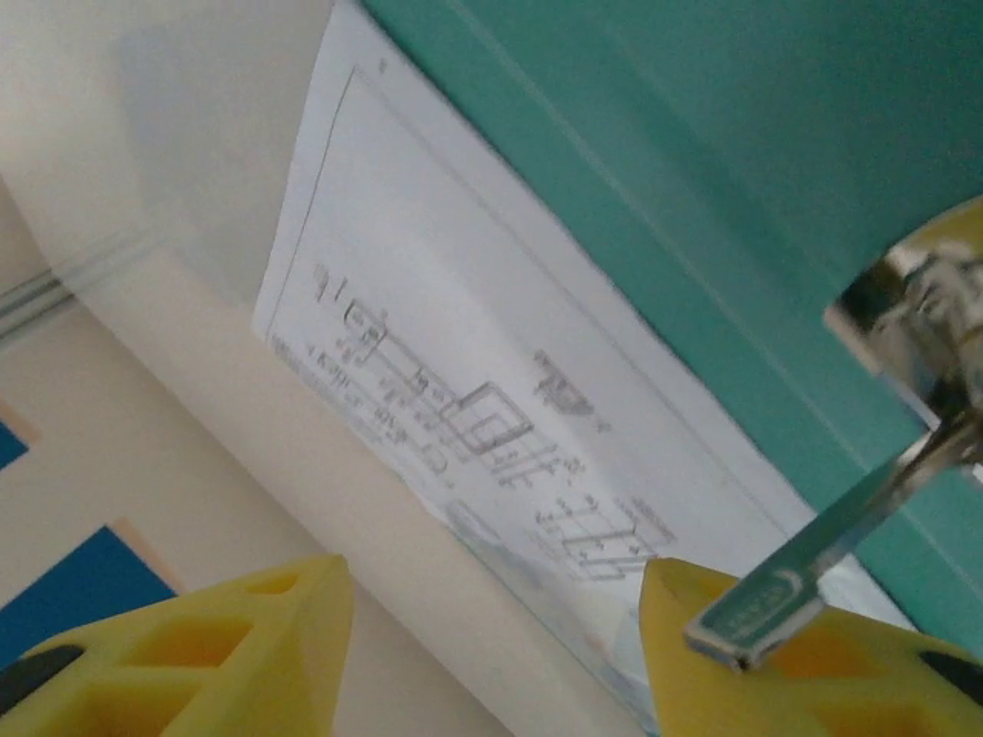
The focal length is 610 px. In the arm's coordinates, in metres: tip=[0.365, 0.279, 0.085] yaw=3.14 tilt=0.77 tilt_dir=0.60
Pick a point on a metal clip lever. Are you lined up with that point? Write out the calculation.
Metal clip lever: at (814, 561)
Where the gripper would land if lowered vertically: (691, 343)
Gap right in the image ≈ 0.032 m
Gap up in the image ≈ 0.028 m (as if seen from straight overhead; perspective puts the point's pixel below the landing spot)
Image right, in the arm's axes = (cos(yaw), sin(yaw)) = (cos(3.14), sin(3.14)) = (-1.000, 0.002)
Image up, in the arm's axes = (-sin(yaw), cos(yaw)) = (-0.002, -1.000)
Move = gap right * image right + gap up * image up = 0.032 * (-1.000, 0.002) + 0.028 * (-0.002, -1.000) = (-0.032, -0.028) m
Target = tip + move = (0.365, 0.279) + (-0.032, -0.028) = (0.333, 0.251) m
Distance to move = sqrt((-0.032)^2 + (-0.028)^2) = 0.043 m
Lined up (within 0.02 m)? 0.043 >= 0.02, so no
